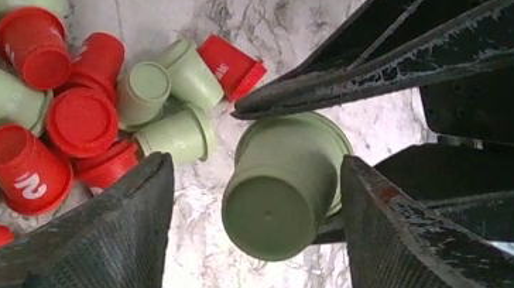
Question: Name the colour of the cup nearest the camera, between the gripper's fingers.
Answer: Muted olive green

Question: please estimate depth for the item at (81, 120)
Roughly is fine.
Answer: 0.28 m.

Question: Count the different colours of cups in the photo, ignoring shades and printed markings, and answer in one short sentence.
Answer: There are two different colours of cups.

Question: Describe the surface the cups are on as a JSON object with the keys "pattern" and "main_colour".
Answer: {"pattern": "marble-like", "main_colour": "white"}

